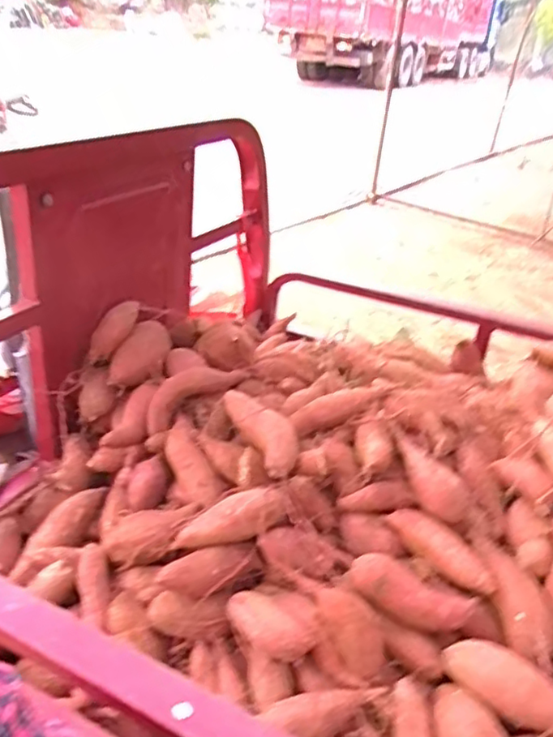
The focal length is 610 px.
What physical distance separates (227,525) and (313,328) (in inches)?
28.27

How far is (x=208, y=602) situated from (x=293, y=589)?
0.094m

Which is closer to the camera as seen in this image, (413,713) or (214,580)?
(413,713)

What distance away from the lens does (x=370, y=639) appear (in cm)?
60.9

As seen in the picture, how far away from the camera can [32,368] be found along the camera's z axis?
0.851 meters

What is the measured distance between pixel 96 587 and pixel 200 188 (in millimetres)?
670

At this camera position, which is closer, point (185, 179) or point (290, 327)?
point (185, 179)

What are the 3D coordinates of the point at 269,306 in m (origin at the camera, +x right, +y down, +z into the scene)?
(-0.016, -0.140, 1.369)

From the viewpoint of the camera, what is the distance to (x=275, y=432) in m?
0.741

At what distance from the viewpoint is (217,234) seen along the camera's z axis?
1.167m

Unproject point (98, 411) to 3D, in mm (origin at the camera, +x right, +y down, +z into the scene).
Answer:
(-258, 62, 882)

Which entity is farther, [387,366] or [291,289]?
[291,289]

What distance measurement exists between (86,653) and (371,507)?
35.3cm

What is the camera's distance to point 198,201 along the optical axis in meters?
1.074

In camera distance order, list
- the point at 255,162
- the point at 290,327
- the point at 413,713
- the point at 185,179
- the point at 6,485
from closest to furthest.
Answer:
the point at 413,713 < the point at 6,485 < the point at 185,179 < the point at 255,162 < the point at 290,327

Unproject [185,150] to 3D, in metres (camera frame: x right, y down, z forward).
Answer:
(-0.145, -0.347, 0.971)

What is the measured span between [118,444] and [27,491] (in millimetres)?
145

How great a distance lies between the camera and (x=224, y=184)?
1.145 metres

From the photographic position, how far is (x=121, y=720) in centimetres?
64.2

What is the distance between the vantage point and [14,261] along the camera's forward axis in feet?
2.570

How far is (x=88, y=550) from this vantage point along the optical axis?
2.588 feet

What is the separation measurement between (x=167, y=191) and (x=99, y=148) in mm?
181

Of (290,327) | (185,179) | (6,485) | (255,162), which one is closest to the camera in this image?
(6,485)
